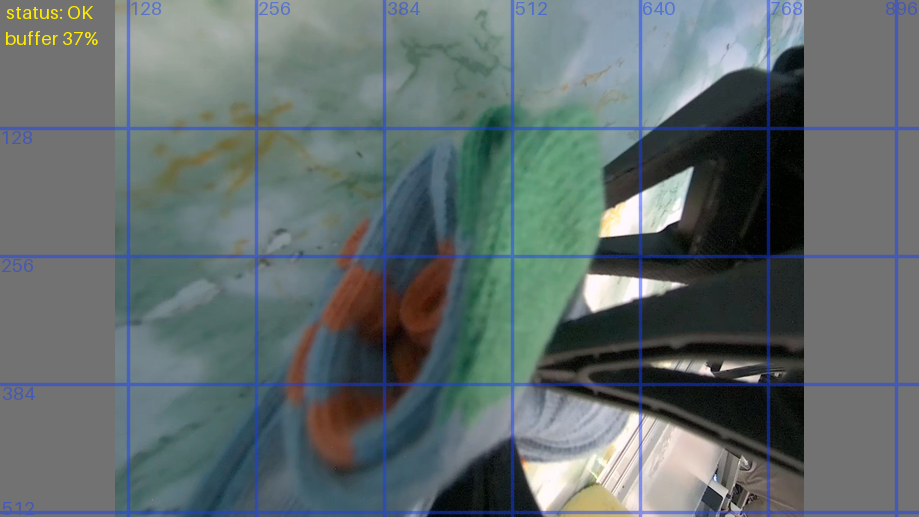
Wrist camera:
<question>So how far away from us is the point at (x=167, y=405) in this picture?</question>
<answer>0.062 meters</answer>
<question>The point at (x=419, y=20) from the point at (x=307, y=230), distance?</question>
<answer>0.051 meters</answer>
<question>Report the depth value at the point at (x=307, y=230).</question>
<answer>0.065 meters</answer>
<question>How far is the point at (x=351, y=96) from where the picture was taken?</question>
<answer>0.062 meters</answer>
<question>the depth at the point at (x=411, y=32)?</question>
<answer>0.064 meters</answer>
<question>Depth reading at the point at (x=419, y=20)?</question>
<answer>0.064 meters</answer>
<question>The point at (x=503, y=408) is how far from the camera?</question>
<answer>0.055 meters</answer>
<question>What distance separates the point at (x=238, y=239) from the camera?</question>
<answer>0.059 meters</answer>
